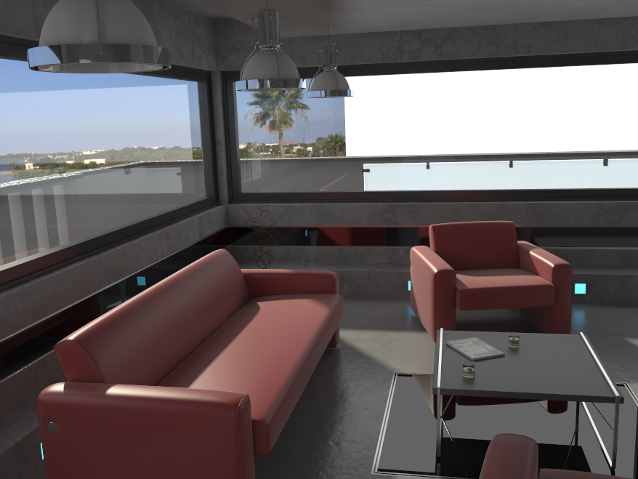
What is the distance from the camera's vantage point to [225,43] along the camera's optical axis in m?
7.06

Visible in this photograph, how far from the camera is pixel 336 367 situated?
16.5 feet

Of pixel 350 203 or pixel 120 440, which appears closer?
pixel 120 440

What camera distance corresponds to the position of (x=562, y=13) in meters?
4.97

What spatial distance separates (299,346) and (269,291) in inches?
53.9

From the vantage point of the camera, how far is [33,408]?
3.79 m

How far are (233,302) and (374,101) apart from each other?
3.13 metres

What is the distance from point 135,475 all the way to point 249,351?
1115 millimetres

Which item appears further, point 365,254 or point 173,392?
point 365,254

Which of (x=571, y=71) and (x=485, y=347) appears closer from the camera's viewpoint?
(x=485, y=347)

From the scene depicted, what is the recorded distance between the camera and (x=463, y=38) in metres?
6.56

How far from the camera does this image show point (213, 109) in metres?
7.23

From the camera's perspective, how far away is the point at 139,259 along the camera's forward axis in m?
5.38

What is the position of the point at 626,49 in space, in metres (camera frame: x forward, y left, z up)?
(6.28, -3.00, 1.85)

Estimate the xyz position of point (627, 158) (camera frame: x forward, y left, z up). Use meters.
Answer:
(6.64, -3.18, 0.84)

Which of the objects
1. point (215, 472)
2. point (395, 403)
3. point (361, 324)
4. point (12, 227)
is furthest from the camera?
point (361, 324)

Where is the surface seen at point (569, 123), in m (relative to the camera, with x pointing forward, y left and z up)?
(6.69, -2.60, 1.20)

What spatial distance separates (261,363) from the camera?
12.4ft

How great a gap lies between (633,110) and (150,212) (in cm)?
490

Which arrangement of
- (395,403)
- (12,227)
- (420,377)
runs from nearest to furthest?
(12,227) < (395,403) < (420,377)

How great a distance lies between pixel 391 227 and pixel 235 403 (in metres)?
4.41

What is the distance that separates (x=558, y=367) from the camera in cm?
380

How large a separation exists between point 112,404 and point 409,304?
408 centimetres
